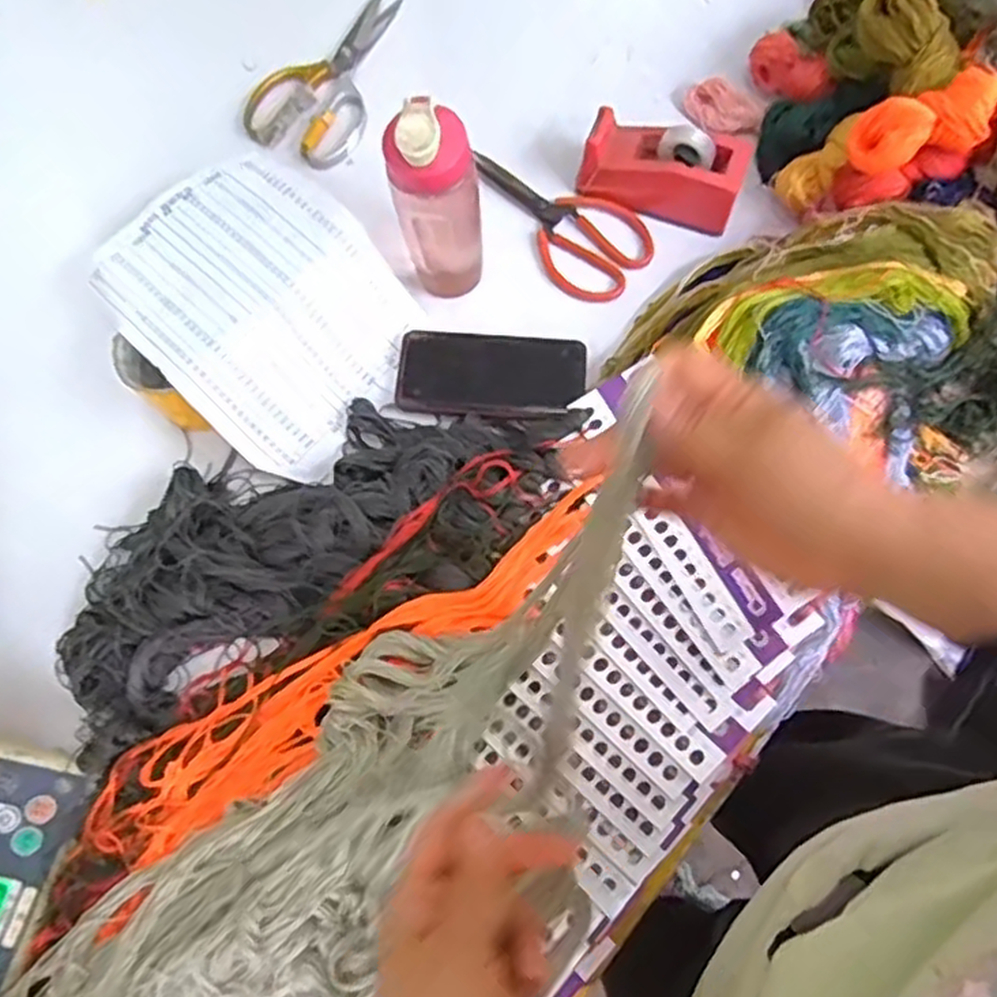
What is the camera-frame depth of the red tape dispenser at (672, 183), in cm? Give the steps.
Opposite edges: (584, 144), (741, 189)
True size across the line of sight ≈ 15.3 cm
Size in the image = √((741 − 584)² + (189 − 144)²) = 163 px
Focal length ≈ 800 px
Distance from the camera = focal length × true size ÷ size in the image = 800 × 15.3 ÷ 163 = 75.1 cm
